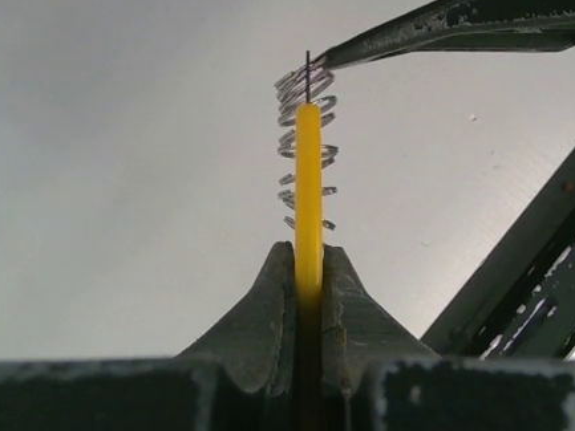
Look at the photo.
Prompt: How far does the spot at column 86, row 191 sit from the spot at column 502, row 342? Answer in metres. Round it. Just the number.
Response: 0.30

Prompt: How far apart, point to point, are the spot at column 203, row 69 and the spot at column 554, row 143? Answer in metres. Round it. Just the number.
Response: 0.25

Prompt: Give the depth of the spot at column 241, row 332 relative to the camera. Answer in metres. Round it. Just the number.
Response: 0.09

Prompt: What is the direct line distance between the spot at column 52, row 143 and the spot at column 241, row 332? Answer in metres. Round it. Just the number.
Response: 0.34

Prompt: please estimate depth for the spot at column 383, row 61
Answer in metres. Round it. Just the number.
Response: 0.39

Prompt: how far away is the spot at column 203, row 69 from the camera in this shot
Answer in metres. Round it. Just the number.
Response: 0.39

Prompt: distance from camera to the spot at column 52, row 143? Answer in metres. Round it. Just the number.
Response: 0.39

